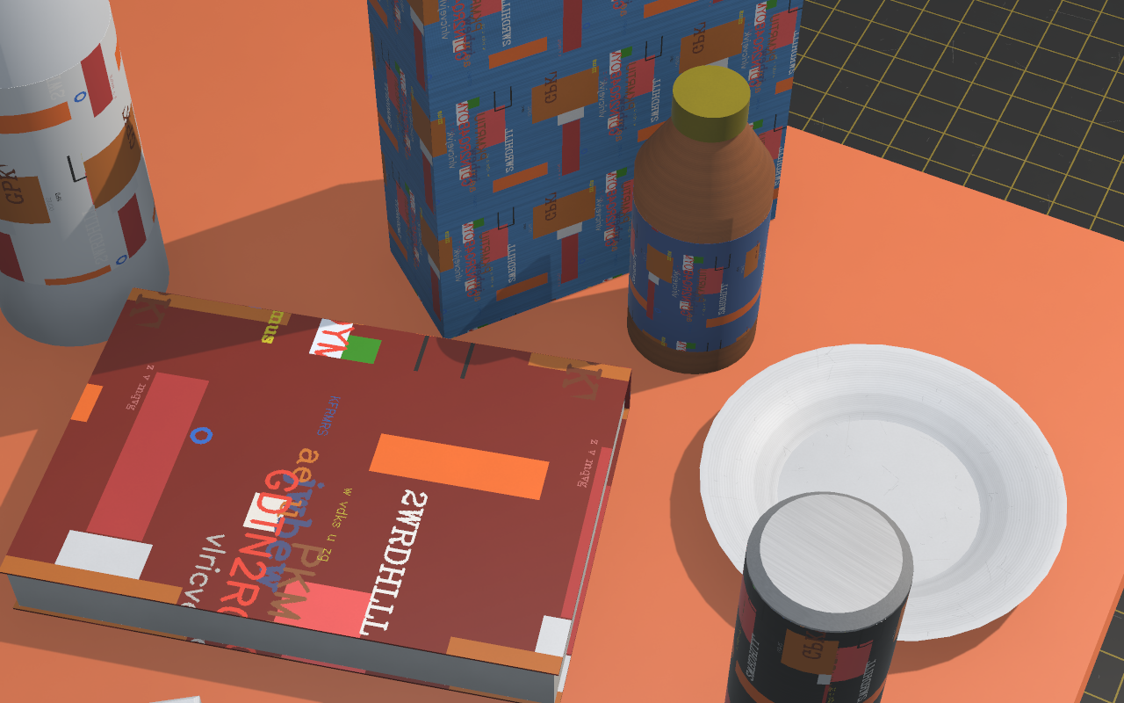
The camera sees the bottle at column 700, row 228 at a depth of 75.0 centimeters.
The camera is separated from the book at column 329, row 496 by 74.5 centimeters.
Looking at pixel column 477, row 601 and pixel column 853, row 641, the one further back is pixel column 477, row 601.
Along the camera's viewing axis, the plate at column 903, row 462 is 78.5 centimeters out.
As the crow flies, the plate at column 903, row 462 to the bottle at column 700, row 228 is 13.3 centimeters.
